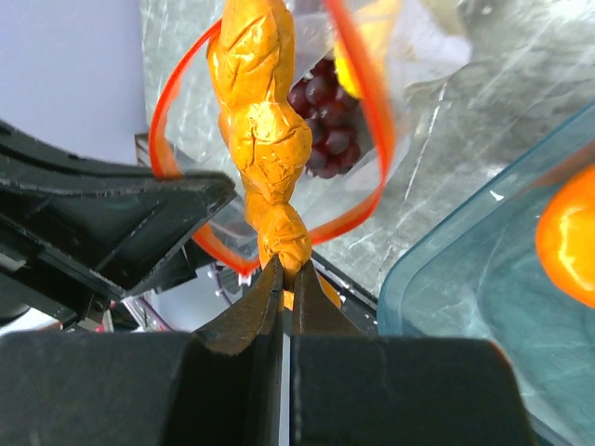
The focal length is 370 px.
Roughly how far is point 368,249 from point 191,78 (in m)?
0.338

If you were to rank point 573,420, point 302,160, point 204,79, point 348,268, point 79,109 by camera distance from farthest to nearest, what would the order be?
point 79,109 > point 204,79 > point 348,268 > point 573,420 > point 302,160

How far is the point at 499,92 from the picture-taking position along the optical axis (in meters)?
0.237

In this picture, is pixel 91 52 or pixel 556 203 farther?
pixel 91 52

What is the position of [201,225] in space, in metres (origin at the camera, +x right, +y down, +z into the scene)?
(-0.057, 0.002, 0.202)

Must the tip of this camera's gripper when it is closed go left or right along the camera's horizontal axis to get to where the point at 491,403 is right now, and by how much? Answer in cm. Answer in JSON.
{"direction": "right", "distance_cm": 2.1}

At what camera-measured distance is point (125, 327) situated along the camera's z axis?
1.414 meters

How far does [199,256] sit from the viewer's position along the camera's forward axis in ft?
1.559

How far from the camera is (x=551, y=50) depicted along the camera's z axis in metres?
0.212

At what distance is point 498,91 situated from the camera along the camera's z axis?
0.779ft

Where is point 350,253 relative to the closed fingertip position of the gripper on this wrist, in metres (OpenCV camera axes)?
(0.052, 0.014, 0.225)

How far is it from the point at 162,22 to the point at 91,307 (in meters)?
0.470

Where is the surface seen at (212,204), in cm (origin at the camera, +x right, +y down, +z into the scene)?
(-5.0, -0.9, 19.9)

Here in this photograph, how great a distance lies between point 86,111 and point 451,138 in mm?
574

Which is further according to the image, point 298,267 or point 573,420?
point 573,420

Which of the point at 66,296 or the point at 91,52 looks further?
the point at 91,52

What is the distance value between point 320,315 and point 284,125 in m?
0.063

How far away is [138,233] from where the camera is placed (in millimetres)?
192

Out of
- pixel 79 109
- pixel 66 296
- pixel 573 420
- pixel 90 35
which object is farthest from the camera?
pixel 79 109

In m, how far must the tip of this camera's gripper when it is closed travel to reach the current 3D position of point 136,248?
0.097

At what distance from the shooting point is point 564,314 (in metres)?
0.245

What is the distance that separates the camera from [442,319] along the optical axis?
12.43 inches

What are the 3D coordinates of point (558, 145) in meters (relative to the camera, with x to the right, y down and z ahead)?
(0.113, -0.034, 0.161)

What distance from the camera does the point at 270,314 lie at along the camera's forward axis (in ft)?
0.290

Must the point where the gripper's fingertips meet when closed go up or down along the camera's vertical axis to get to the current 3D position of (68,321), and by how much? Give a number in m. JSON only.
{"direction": "down", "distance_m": 0.030}

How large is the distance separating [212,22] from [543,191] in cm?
39.2

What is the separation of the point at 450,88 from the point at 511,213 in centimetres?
9.8
